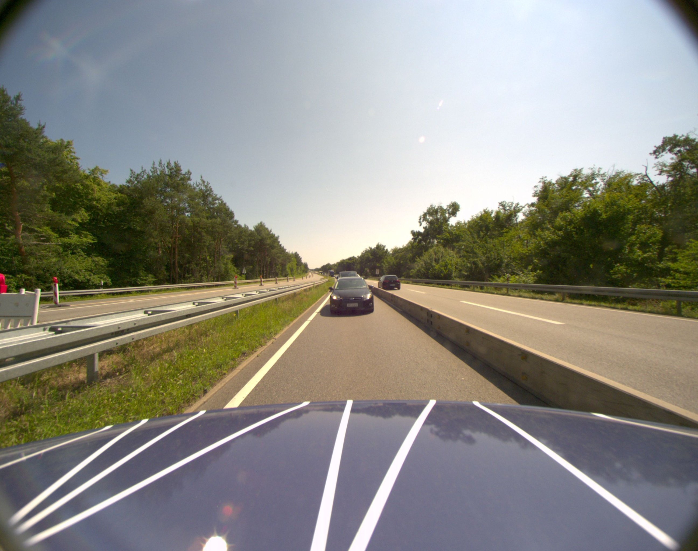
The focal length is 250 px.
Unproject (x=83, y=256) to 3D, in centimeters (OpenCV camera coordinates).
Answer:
(-2809, -225, 2575)

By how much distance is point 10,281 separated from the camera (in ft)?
56.8

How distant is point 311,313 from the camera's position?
10990 mm

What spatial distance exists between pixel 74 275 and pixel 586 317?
34.8 meters

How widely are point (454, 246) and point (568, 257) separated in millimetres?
31188

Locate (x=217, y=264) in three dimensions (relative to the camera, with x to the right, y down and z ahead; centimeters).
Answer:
(-2145, -223, 3946)

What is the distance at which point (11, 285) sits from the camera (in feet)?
57.3

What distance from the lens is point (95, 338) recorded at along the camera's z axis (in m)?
3.43

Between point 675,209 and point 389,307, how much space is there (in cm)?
2086

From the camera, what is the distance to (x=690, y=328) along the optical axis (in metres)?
6.54

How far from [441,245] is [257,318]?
144 ft

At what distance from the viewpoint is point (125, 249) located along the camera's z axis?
2799 centimetres

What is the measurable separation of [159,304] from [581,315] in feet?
62.0

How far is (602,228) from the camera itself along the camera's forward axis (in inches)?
551

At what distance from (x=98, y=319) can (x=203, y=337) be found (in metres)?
6.26

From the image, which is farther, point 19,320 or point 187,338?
point 187,338

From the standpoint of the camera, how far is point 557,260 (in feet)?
50.1

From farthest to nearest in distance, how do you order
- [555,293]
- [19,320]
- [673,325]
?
[555,293] > [673,325] > [19,320]

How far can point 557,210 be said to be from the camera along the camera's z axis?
2917 centimetres

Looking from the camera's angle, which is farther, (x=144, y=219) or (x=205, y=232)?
(x=205, y=232)

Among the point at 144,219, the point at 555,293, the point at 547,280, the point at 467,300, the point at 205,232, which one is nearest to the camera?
the point at 555,293

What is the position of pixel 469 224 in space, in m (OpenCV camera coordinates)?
(19.47, -8.74, 39.95)

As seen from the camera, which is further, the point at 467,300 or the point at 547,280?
the point at 547,280
